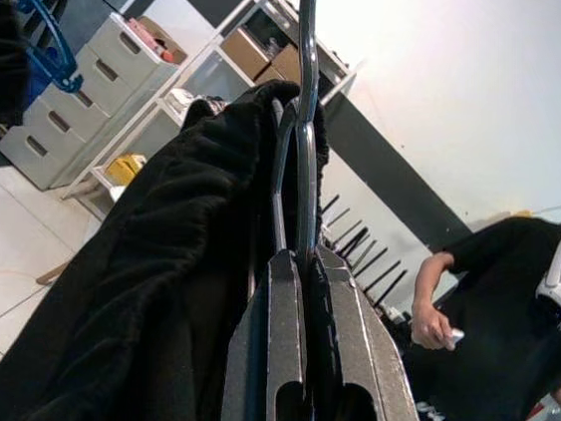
Is it the case that pixel (x=361, y=396) lies farther from the camera than pixel (x=204, y=322)?
No.
Which one is closer to the lens, pixel (x=252, y=112) or pixel (x=299, y=288), in this image?
Pixel (x=299, y=288).
I need the actual distance from pixel (x=520, y=327) to pixel (x=204, y=322), not the on-screen one. No need to be exact.
About 113 cm.
which is nearer, pixel (x=181, y=160) or pixel (x=520, y=327)
Pixel (x=181, y=160).
i need the depth for pixel (x=303, y=126)
No need to be exact.
About 11 cm.
How much is the distance from pixel (x=181, y=160) to pixel (x=361, y=396)? No need to be exact.
About 13 cm.
